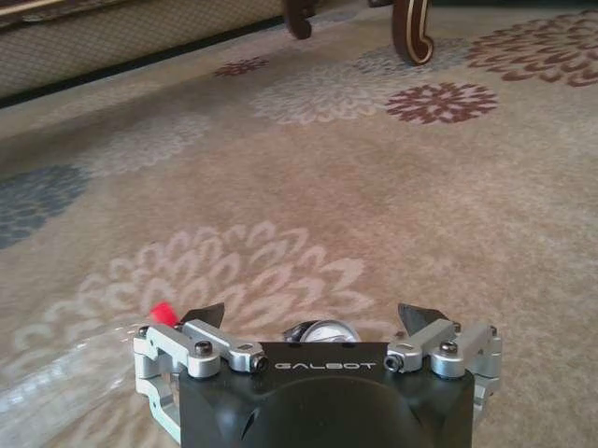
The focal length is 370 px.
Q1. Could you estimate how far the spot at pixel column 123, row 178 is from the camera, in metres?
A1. 0.733 metres.

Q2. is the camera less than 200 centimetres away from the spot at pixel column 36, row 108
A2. Yes.

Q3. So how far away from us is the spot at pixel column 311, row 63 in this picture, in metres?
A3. 1.131 metres.

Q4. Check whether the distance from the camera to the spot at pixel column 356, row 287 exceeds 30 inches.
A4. No.

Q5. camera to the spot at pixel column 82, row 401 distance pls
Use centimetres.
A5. 34.0 centimetres.

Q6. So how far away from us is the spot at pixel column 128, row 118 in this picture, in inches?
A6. 41.8 inches.

